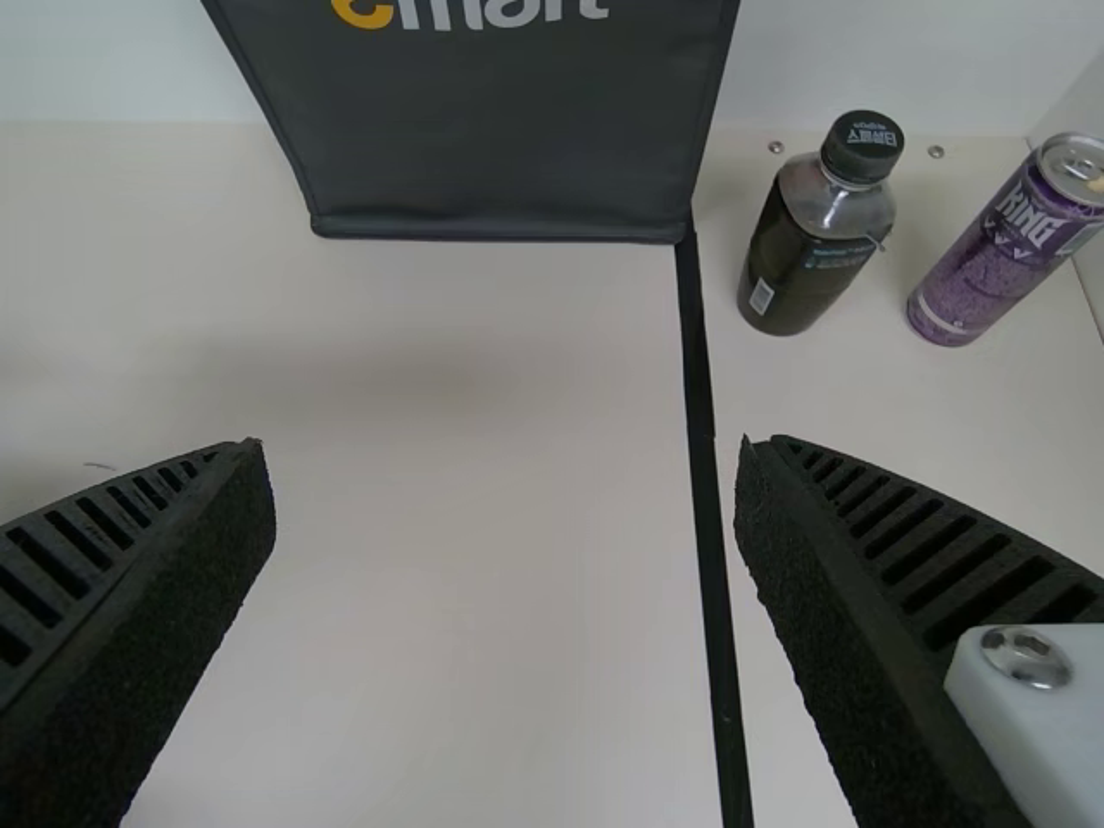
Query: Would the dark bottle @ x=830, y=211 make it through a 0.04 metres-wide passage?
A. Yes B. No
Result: B. No
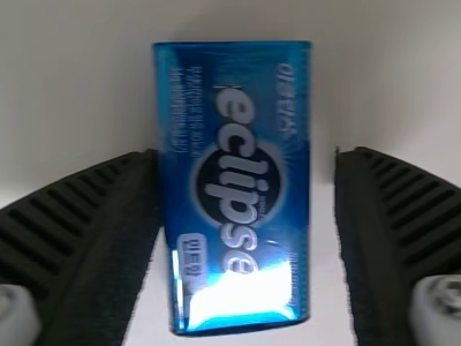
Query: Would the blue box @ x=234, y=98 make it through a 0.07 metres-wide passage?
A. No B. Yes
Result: B. Yes
